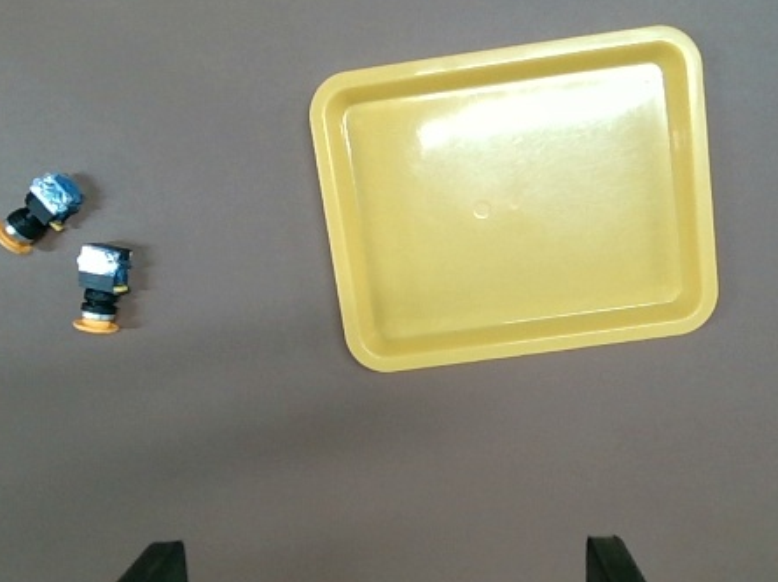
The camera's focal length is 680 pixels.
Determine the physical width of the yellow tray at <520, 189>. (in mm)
334
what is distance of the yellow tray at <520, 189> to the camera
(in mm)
613
